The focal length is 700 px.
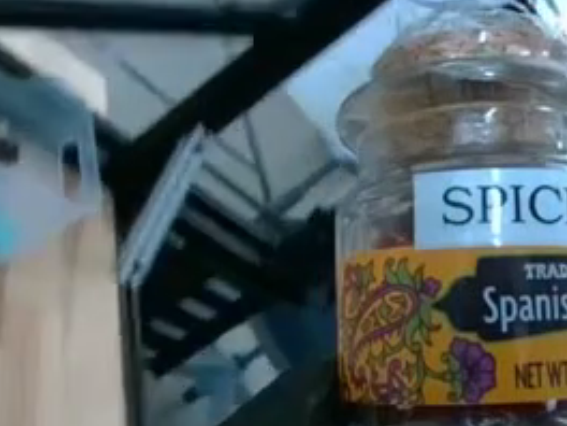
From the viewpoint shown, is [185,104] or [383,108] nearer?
[383,108]

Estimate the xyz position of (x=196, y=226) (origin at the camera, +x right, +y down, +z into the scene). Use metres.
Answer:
(-0.084, 0.015, 0.730)

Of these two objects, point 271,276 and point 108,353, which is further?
point 271,276

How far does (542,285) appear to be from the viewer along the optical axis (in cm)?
7.0

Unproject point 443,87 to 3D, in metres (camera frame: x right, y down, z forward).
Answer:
(0.019, -0.015, 0.080)

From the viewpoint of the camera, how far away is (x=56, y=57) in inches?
29.19

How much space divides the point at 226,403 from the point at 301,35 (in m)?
1.480

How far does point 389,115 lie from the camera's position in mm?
83

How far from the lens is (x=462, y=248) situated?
71 millimetres

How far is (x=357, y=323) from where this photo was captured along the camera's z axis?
0.079 m

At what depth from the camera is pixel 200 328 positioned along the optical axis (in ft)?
2.690

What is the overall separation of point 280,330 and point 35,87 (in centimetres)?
113.7

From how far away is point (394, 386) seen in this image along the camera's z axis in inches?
2.86

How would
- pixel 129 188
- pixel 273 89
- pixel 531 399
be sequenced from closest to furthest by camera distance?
pixel 531 399 → pixel 273 89 → pixel 129 188

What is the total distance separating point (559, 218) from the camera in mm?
72

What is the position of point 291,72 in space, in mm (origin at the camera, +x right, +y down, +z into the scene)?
(9, -122, 621)

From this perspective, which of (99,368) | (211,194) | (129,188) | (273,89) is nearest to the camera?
(99,368)

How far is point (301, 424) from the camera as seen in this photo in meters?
0.077

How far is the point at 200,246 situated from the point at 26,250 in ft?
0.817

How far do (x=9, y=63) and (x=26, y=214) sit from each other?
0.212 meters

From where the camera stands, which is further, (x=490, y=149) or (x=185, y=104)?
(x=185, y=104)

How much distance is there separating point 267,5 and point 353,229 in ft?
1.758
